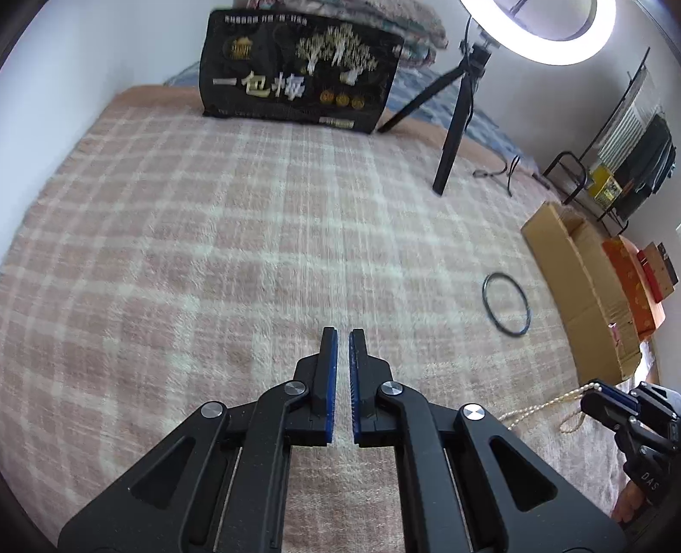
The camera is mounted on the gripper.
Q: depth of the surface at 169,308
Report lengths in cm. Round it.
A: Around 14 cm.
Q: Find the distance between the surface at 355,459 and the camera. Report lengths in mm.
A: Around 126 mm.
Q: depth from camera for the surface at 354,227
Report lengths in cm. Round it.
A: Around 22 cm.
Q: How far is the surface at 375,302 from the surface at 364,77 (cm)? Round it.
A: Around 27 cm.
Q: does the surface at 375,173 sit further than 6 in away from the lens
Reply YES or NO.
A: YES.
